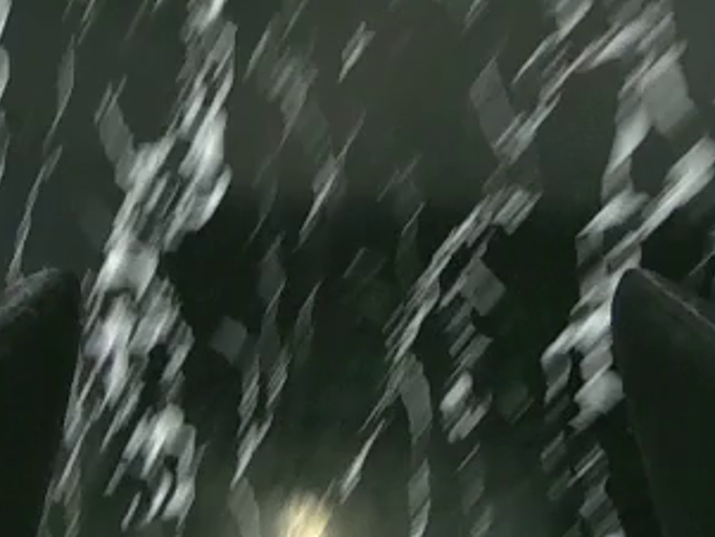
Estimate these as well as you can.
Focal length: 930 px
Prompt: How far is point 72,250 from me, looking through this camera (cm)? No need to be exact. Write numbers in words.
Response: forty-six centimetres

Prompt: is the camera less than 30 centimetres away from point 347,314
Answer yes or no.
Response: no

Prompt: Checking: how far is point 552,198 from point 371,519 (cm)? No need to be exact. Write numbers in words.
Response: fifteen centimetres

Prompt: Point 542,172 — depth (cm)? No need to be exact. Write numbers in words.
Response: thirty-nine centimetres

